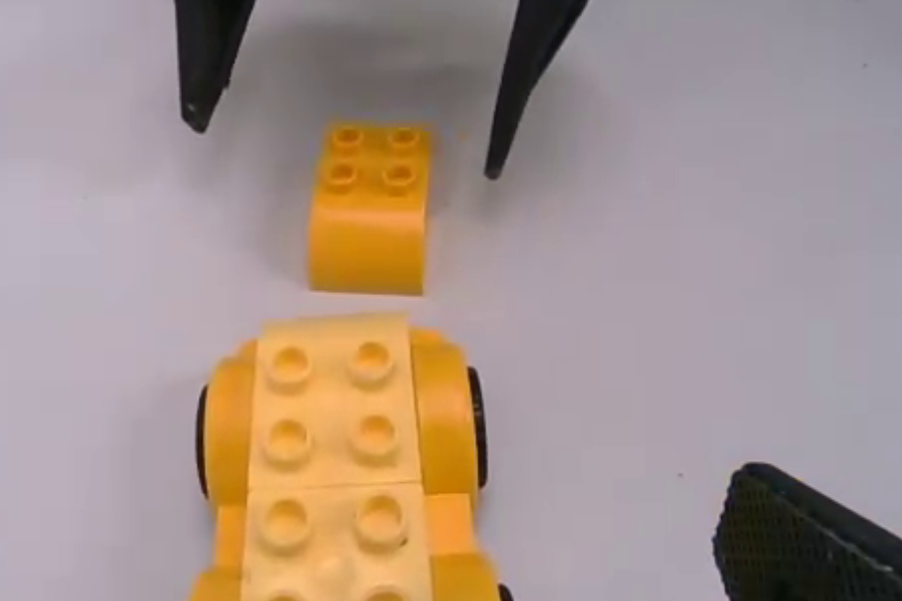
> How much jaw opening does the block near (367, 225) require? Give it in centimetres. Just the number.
3.2
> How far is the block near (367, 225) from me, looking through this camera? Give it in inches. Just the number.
8.3
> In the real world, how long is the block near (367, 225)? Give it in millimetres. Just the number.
51
